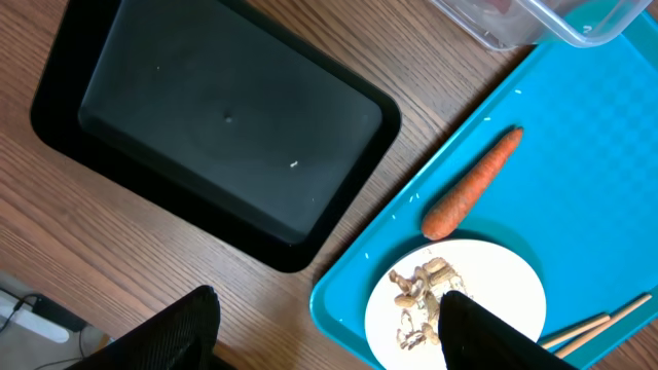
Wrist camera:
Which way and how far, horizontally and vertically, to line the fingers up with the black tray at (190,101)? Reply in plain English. 128 millimetres to the left and 7 millimetres up to line up with the black tray at (190,101).
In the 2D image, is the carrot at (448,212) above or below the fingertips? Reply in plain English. In the 2D image, the carrot at (448,212) is above the fingertips.
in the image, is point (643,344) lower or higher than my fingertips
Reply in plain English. In the image, point (643,344) appears lower than the fingertips.
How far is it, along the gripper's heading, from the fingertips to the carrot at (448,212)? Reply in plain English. 195 millimetres more.
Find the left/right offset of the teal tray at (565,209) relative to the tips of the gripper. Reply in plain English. Estimate: 236 millimetres to the right.
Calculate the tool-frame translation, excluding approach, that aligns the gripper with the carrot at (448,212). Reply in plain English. In the tool frame, pointing the fingers straight at the carrot at (448,212) calls for a shift of 110 millimetres to the right and 85 millimetres down.
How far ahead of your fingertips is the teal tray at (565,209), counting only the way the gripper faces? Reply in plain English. Roughly 217 millimetres.
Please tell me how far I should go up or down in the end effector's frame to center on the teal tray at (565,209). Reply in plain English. In the tool frame, the vertical correction needed to align with the teal tray at (565,209) is 94 millimetres down.
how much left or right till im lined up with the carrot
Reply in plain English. Something like 110 millimetres to the right.
